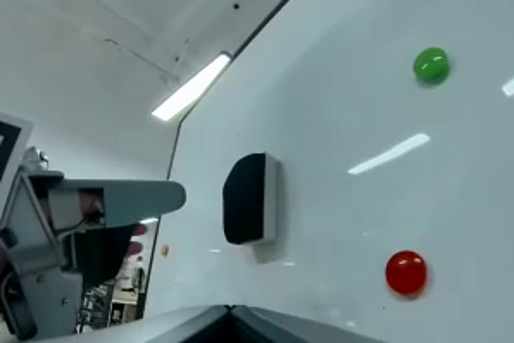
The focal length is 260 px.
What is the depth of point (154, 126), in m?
4.172
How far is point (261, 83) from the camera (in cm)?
43.8
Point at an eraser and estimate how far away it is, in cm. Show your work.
Pixel: (247, 197)
Opposite edges: (250, 154), (250, 243)
Span in the image = 243 − 154 = 89 px
Real span ≈ 11.1 cm
Depth = focal length × real span ÷ span in the image = 260 × 11.1 ÷ 89 = 32.4 cm
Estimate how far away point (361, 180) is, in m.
0.215
